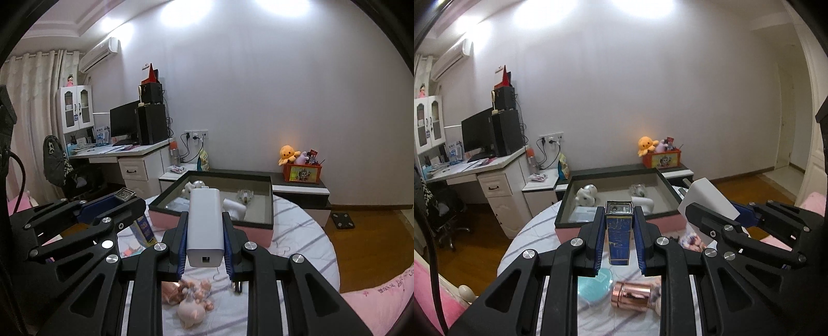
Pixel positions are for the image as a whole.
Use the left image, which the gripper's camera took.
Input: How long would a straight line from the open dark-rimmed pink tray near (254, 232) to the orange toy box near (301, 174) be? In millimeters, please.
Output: 1104 mm
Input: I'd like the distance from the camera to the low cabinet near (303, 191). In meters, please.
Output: 1.023 m
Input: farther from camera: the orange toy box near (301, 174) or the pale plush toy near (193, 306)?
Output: the orange toy box
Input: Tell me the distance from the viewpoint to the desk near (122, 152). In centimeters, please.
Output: 120.9 cm
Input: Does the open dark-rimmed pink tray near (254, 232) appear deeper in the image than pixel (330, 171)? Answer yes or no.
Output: no
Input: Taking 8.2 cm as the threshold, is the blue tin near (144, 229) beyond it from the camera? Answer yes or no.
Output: yes
